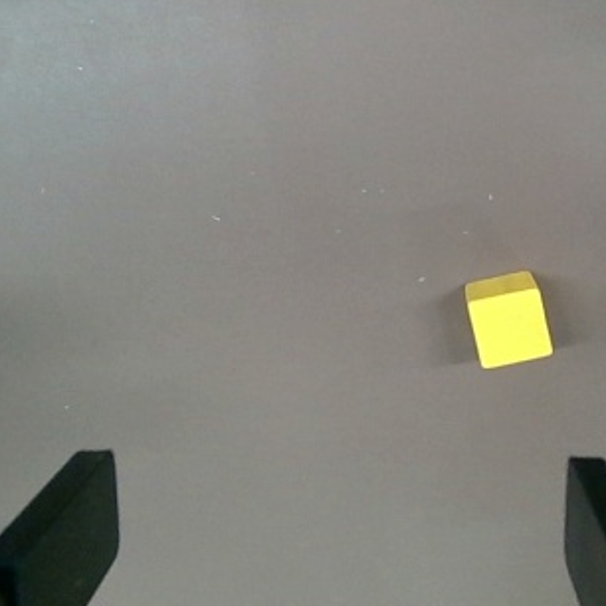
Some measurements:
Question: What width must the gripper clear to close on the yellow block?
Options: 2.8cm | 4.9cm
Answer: 4.9cm

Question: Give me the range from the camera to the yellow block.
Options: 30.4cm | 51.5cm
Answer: 51.5cm

